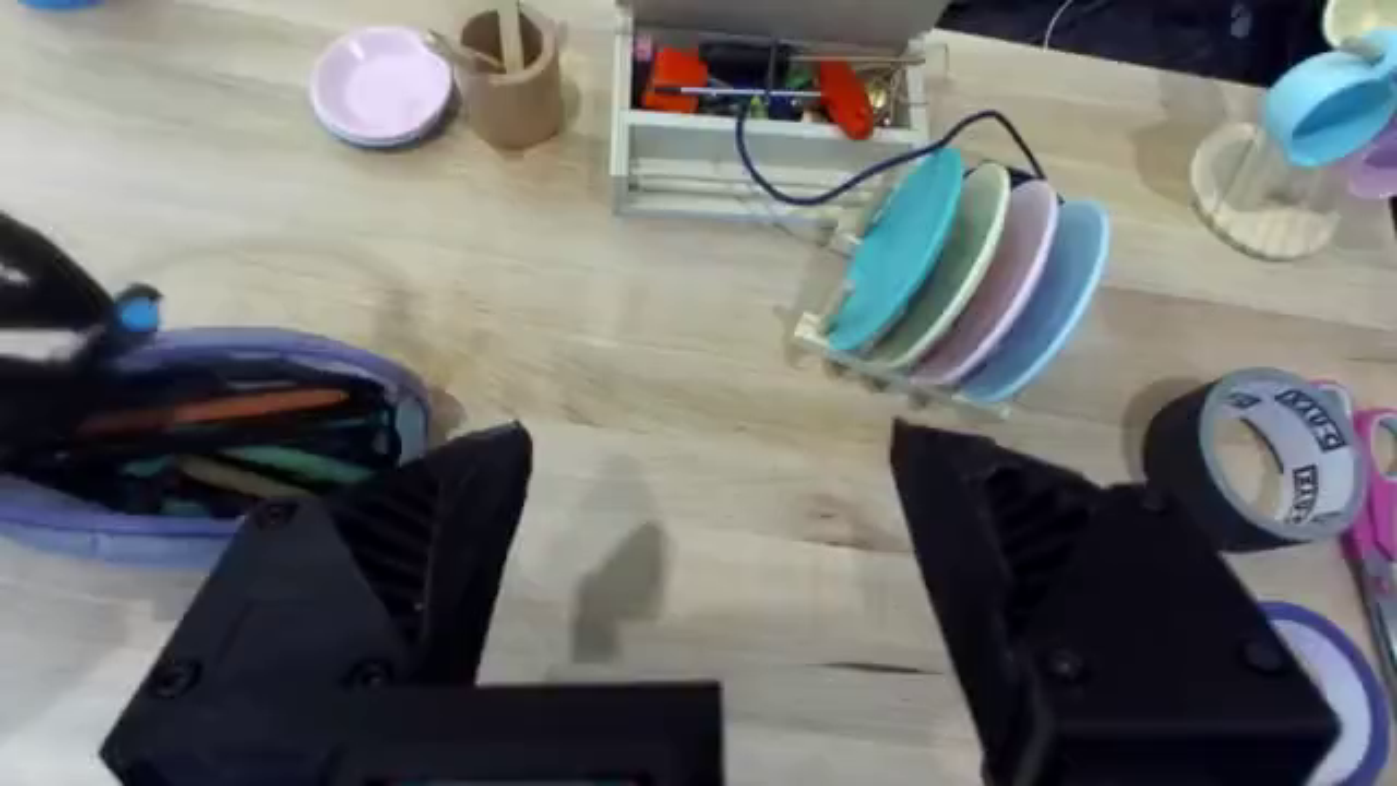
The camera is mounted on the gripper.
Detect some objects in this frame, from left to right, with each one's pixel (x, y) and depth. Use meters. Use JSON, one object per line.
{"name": "purple pencil case", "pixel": [31, 514], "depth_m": 0.299}
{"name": "orange pencil", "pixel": [256, 405], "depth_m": 0.374}
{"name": "colorful plastic plate", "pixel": [374, 86], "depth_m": 0.475}
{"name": "wooden cup", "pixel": [524, 108], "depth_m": 0.449}
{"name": "white tool box", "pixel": [662, 162], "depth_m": 0.475}
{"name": "colorful plastic plate", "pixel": [898, 254], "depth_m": 0.392}
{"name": "colorful plastic plate", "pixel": [978, 221], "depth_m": 0.366}
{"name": "colorful plastic plate", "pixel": [1013, 274], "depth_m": 0.362}
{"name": "colorful plastic plate", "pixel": [1077, 256], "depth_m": 0.364}
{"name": "dish rack", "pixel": [1077, 245], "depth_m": 0.366}
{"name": "black duct tape roll", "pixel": [1310, 433], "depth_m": 0.443}
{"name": "colorful plastic plate", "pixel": [1326, 108], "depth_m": 0.442}

